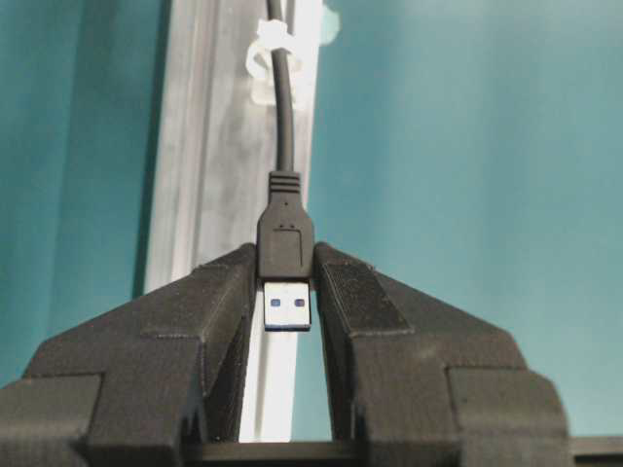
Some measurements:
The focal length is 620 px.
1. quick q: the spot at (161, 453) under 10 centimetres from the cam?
yes
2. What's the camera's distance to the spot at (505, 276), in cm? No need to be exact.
27 centimetres
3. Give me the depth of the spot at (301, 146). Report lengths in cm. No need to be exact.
25 centimetres
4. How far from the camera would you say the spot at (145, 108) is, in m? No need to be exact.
0.27 metres
